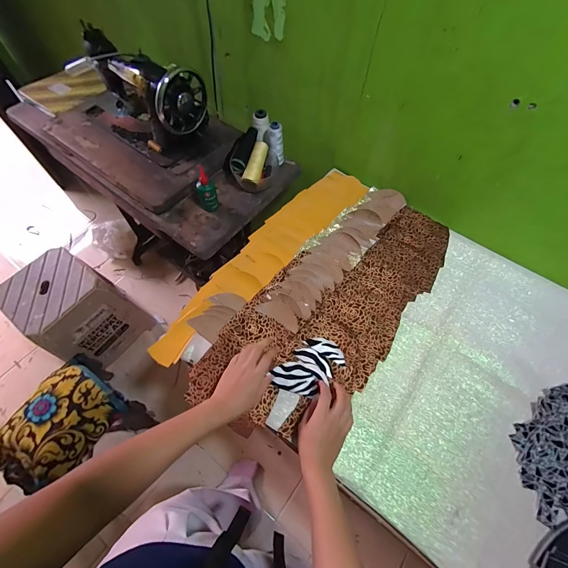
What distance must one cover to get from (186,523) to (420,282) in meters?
0.625

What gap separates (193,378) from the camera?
0.564m

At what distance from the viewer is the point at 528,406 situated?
542mm

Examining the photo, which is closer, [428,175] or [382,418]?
[382,418]

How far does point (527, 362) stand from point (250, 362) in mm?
535

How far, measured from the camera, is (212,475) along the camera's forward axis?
1.174m

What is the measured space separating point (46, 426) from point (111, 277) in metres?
0.885

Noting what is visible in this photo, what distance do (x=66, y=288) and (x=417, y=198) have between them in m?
1.149

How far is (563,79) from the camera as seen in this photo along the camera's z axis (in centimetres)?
44.7

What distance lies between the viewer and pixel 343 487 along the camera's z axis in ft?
1.610

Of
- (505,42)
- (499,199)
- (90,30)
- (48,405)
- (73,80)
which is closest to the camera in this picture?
(505,42)

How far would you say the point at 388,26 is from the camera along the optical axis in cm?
54.2

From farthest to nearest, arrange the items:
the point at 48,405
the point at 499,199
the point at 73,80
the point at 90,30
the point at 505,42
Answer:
the point at 73,80 → the point at 48,405 → the point at 90,30 → the point at 499,199 → the point at 505,42

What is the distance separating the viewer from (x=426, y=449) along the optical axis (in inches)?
20.30

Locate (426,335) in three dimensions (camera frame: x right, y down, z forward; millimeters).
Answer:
(286, 103, 611)

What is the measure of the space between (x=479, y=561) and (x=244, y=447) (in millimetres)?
907

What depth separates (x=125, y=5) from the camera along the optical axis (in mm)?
998

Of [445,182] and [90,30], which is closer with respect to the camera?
[445,182]

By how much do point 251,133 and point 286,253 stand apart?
1.123 feet

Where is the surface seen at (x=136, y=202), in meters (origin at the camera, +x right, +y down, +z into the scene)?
(-0.372, -0.206, 0.763)

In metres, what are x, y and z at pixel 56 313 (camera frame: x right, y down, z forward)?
(-0.754, 0.098, 1.004)

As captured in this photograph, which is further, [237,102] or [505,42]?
[237,102]

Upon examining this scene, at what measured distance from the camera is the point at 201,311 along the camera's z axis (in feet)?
2.029
